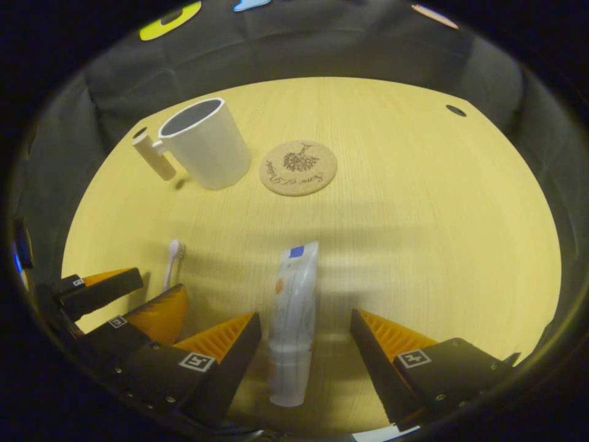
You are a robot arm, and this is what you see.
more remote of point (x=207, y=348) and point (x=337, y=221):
Point (x=337, y=221)
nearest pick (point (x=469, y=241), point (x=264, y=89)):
Point (x=469, y=241)
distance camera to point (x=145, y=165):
30.7 cm
